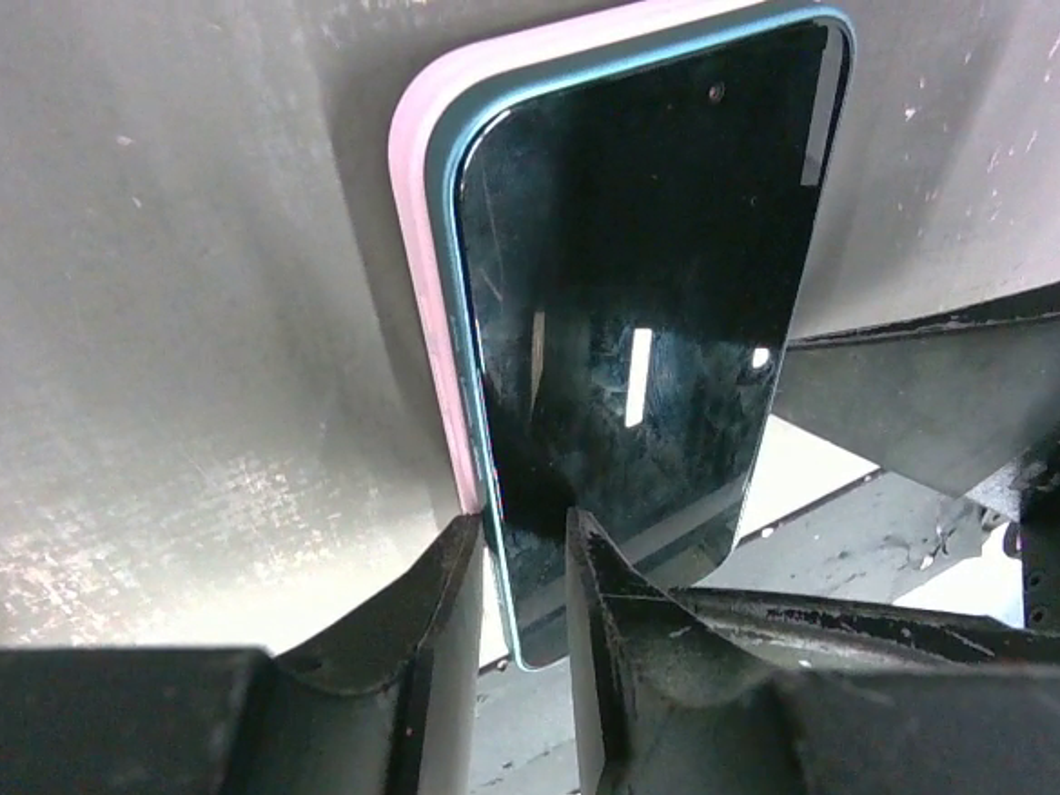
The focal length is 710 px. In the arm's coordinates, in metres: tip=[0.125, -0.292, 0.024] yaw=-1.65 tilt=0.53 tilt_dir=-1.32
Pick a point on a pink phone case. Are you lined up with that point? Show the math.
Pink phone case: at (469, 64)
Going straight down, the gripper lands at: (522, 528)
Gap right in the image ≈ -0.005 m
Gap up in the image ≈ 0.089 m
Image right, in the arm's axes = (cos(yaw), sin(yaw)) = (cos(-1.65), sin(-1.65)) = (-0.079, -0.997)
Image up, in the arm's axes = (-sin(yaw), cos(yaw)) = (0.997, -0.079)
Move = gap right · image right + gap up · image up = -0.005 · (-0.079, -0.997) + 0.089 · (0.997, -0.079) = (0.089, -0.002) m
Target = tip + move = (0.125, -0.292) + (0.089, -0.002) = (0.214, -0.294) m
Length of the move = √(0.089² + (-0.002)²) = 0.089 m
Lined up (within 0.02 m)? 0.089 ≥ 0.02, so no
